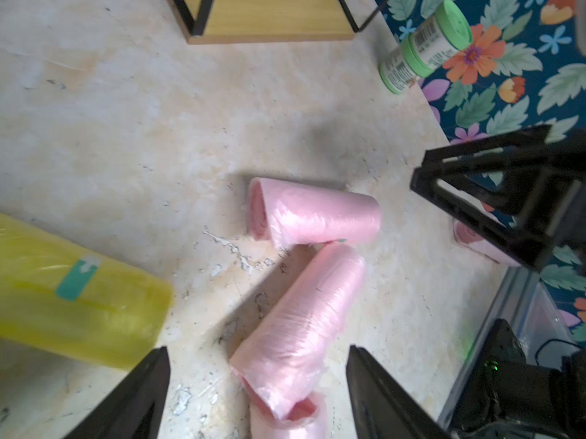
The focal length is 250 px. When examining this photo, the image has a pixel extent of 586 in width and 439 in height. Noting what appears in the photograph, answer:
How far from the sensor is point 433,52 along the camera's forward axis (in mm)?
389

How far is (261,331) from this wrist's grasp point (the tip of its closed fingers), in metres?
0.090

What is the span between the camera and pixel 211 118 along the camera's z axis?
0.235 meters

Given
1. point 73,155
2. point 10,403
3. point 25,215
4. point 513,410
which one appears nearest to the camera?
point 10,403

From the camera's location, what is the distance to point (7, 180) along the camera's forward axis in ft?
0.453

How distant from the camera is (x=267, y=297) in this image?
22.0 cm

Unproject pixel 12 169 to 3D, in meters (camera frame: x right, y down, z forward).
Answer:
(-0.186, -0.031, 0.141)

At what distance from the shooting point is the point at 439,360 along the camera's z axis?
33.1 cm

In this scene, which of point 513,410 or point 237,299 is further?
point 513,410

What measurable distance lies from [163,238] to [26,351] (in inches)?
3.88

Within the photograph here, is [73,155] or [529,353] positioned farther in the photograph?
[529,353]

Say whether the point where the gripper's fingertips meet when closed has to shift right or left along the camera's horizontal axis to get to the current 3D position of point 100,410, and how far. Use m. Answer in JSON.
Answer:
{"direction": "left", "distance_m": 0.040}

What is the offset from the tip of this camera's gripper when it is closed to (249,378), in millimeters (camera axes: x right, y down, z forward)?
(-17, 45, 62)

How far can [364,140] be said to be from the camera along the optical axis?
36.4 centimetres

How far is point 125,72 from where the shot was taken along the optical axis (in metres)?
0.200

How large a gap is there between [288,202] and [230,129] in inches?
4.03

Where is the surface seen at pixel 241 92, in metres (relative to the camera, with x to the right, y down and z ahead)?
(-0.058, -0.130, 0.265)

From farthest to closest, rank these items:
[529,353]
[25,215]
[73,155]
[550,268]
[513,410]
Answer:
[550,268], [529,353], [513,410], [73,155], [25,215]

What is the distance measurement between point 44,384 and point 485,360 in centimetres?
47.4

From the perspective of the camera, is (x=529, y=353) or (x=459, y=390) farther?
(x=529, y=353)

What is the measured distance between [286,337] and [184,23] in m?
0.295

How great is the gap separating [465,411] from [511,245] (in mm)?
272

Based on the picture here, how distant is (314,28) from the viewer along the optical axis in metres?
0.352

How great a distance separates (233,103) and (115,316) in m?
0.214

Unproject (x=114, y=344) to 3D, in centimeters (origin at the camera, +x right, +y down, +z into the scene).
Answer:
(-9.3, 6.1, 11.6)

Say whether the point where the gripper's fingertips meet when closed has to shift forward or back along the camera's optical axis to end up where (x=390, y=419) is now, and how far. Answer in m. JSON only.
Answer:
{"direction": "back", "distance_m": 0.020}

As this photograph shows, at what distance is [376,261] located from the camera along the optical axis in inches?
12.36
